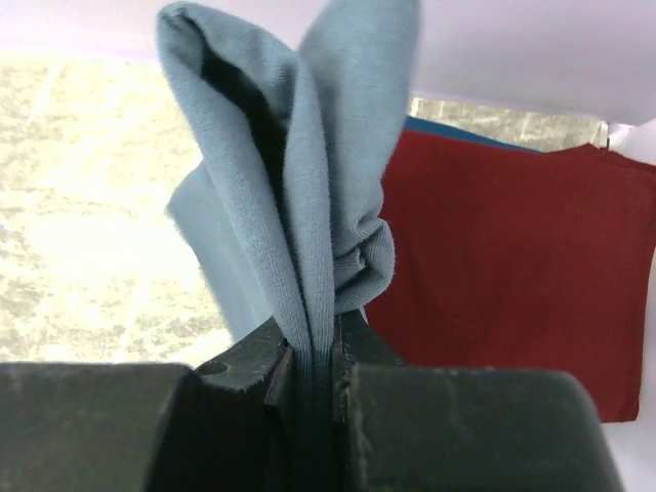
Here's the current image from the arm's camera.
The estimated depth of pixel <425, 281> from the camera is 0.310 m.
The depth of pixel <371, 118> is 0.110 m.
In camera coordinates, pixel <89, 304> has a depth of 0.337 m.
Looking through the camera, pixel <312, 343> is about 0.094 m away.
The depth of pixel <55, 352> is 0.335 m.
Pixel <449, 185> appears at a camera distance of 0.316 m.
